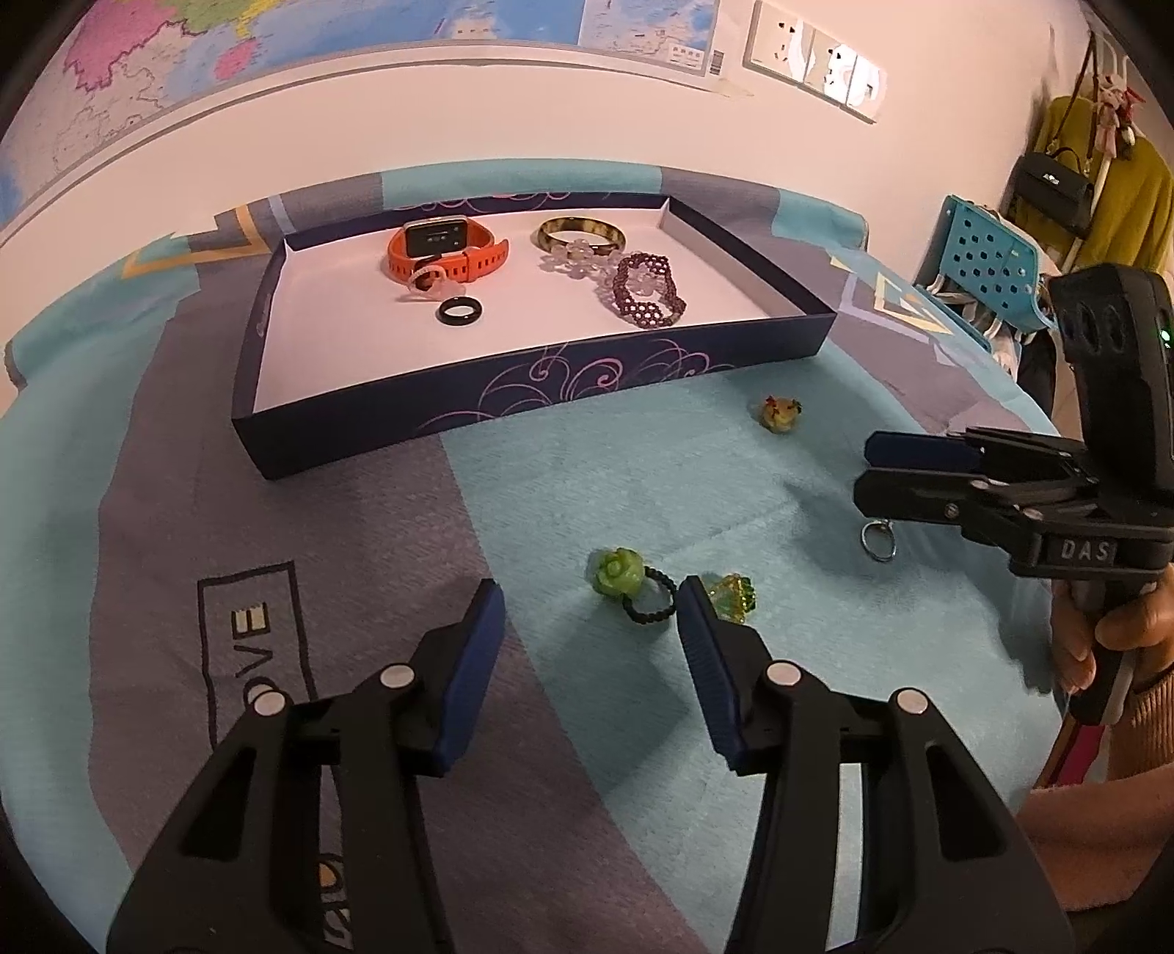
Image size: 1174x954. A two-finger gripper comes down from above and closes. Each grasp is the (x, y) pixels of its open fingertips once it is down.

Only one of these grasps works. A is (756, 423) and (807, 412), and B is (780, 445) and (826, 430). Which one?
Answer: A

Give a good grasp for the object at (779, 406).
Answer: [[776, 388], [779, 448]]

